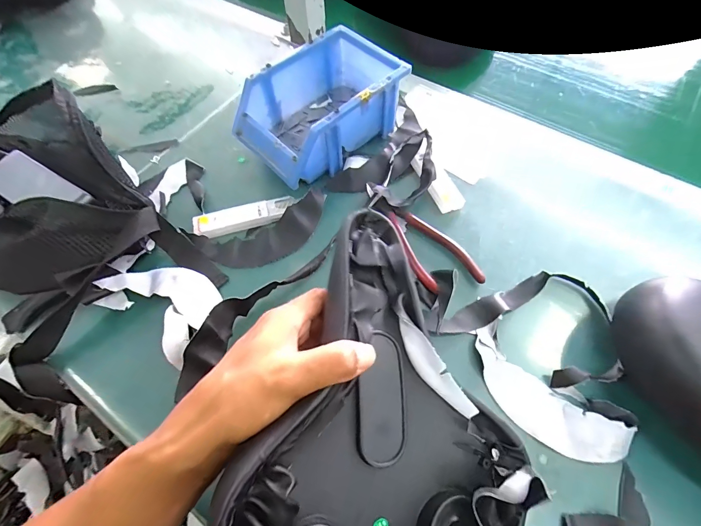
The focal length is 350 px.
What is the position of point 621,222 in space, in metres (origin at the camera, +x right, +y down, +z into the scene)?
(0.292, -0.043, 0.378)

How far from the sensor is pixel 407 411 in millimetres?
218

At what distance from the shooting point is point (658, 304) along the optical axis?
272 millimetres

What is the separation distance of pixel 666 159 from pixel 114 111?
112.6cm

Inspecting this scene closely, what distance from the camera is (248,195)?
0.419 meters

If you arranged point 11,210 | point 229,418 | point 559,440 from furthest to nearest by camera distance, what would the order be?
point 11,210 → point 559,440 → point 229,418

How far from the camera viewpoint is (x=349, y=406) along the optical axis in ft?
0.683

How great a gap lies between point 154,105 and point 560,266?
1.785 ft

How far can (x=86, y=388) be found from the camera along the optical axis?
31.0cm

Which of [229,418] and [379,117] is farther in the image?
[379,117]

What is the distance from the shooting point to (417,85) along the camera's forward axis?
49.8 centimetres

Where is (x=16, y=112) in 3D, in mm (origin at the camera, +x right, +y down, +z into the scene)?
(-415, -187, 438)

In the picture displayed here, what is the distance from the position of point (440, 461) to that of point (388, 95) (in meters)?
0.353

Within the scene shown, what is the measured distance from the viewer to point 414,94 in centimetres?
48.3

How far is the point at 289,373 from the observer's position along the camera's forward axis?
0.590 ft

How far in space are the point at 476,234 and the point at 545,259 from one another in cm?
7.0

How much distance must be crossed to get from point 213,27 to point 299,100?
0.271 m

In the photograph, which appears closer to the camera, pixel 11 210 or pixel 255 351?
pixel 255 351

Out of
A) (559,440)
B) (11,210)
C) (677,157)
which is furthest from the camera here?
(677,157)

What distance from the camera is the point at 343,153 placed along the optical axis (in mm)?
410

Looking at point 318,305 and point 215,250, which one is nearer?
point 318,305

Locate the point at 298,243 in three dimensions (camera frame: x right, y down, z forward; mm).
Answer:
(-55, -21, 372)

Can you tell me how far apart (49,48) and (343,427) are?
0.747m
